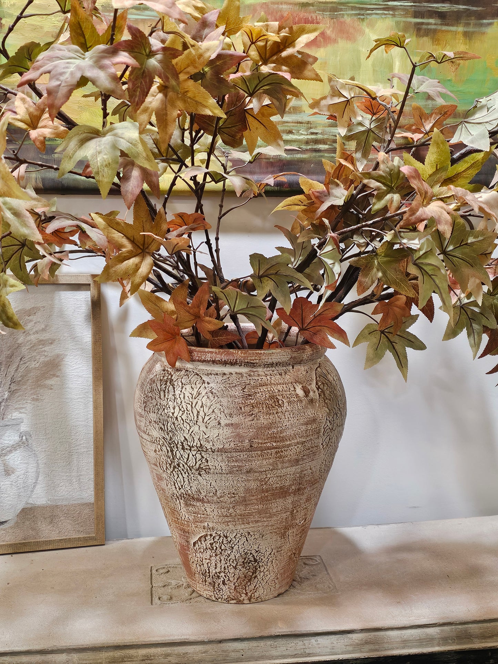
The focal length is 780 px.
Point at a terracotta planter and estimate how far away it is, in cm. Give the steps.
Pixel: (240, 459)
Edge pixels: (234, 603), (244, 352)
Size in pixels = √((244 − 234)² + (603 − 352)²) = 251 px
True size ≈ 30.7 cm
Depth = focal length × true size ÷ size in pixels = 780 × 30.7 ÷ 251 = 95.4 cm
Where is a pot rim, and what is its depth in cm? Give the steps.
Pixel: (252, 356)
Edge pixels: (154, 354), (323, 354)
Size in pixels = 323 − 154 = 169 px
True size ≈ 20.2 cm
Depth = focal length × true size ÷ size in pixels = 780 × 20.2 ÷ 169 = 93.2 cm
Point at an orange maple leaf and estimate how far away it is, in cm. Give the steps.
Pixel: (315, 321)
Edge pixels: (277, 309), (348, 340)
Size in pixels = √((348 − 277)² + (340 − 309)²) = 77 px
True size ≈ 9.4 cm
Depth = focal length × true size ÷ size in pixels = 780 × 9.4 ÷ 77 = 95.2 cm
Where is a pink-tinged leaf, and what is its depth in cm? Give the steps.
Pixel: (77, 69)
Edge pixels: (18, 82), (136, 63)
Size in pixels = √((136 − 18)² + (82 − 63)²) = 120 px
True size ≈ 11.1 cm
Depth = focal length × true size ÷ size in pixels = 780 × 11.1 ÷ 120 = 72.2 cm
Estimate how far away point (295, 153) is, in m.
1.195
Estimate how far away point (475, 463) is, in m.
1.359
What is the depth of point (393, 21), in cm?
118.1
